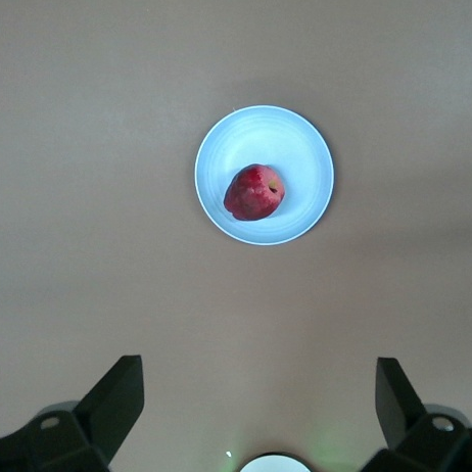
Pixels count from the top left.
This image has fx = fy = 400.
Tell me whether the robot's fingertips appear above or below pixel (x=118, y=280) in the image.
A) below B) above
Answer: A
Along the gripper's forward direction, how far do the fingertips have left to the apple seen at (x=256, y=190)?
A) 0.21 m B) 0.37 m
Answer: B
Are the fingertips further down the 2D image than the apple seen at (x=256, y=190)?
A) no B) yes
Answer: B
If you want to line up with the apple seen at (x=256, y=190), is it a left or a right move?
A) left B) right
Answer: A
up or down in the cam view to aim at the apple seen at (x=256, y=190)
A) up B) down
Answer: A
